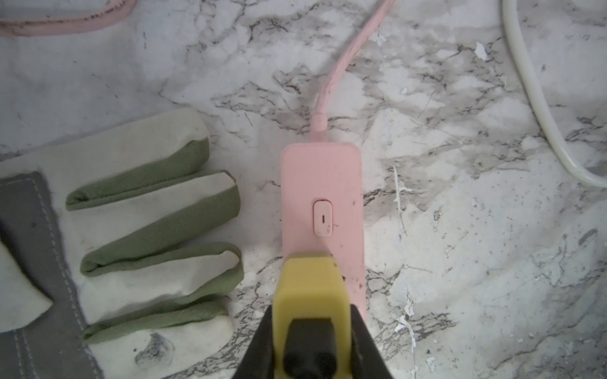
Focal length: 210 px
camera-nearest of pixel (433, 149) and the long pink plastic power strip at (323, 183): The long pink plastic power strip at (323, 183)
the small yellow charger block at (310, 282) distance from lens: 75mm
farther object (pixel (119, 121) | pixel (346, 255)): Pixel (119, 121)
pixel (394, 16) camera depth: 149mm
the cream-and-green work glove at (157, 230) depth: 123mm
